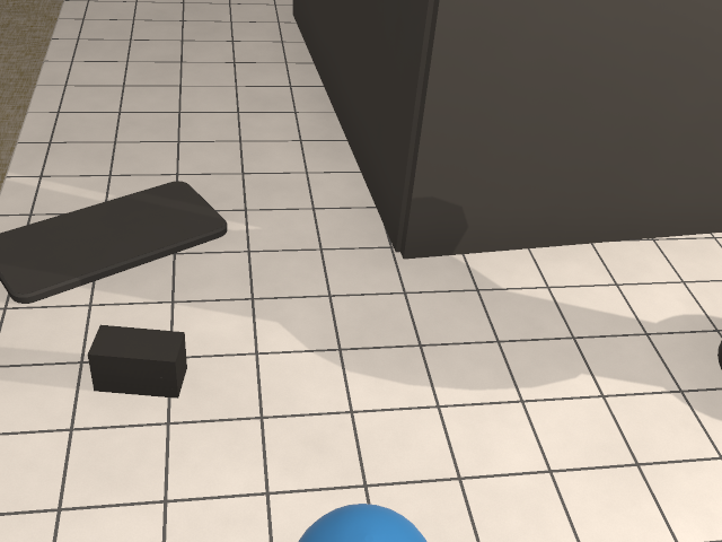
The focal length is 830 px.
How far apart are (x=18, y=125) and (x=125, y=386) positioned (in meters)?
1.930

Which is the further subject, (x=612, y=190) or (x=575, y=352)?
(x=612, y=190)

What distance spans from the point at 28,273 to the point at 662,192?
45.5 centimetres

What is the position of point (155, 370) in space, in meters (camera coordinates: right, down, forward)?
(-0.116, 0.056, 0.467)

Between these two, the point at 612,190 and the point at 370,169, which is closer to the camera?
the point at 612,190

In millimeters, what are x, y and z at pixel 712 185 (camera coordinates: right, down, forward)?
(266, -65, 627)

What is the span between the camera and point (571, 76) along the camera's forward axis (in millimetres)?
536

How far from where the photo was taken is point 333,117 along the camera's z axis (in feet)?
2.492

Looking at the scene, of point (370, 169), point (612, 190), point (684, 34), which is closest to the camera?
point (684, 34)

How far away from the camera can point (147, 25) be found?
2.915 ft

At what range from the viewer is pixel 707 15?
0.531 meters

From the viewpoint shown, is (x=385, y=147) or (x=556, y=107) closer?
(x=556, y=107)

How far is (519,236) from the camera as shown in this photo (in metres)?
0.614

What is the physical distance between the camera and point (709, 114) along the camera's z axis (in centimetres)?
58.3

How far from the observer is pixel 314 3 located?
82.0cm

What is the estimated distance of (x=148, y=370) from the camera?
46.8cm

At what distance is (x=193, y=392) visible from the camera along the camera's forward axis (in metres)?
0.485

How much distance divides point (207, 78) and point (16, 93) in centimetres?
175.8

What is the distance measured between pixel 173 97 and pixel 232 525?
0.466 metres

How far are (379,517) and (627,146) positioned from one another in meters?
0.351

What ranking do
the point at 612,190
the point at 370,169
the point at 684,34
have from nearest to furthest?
the point at 684,34 → the point at 612,190 → the point at 370,169

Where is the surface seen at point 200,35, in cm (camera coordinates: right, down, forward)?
(-17.1, -25.0, 87.9)

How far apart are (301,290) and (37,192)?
0.749 feet
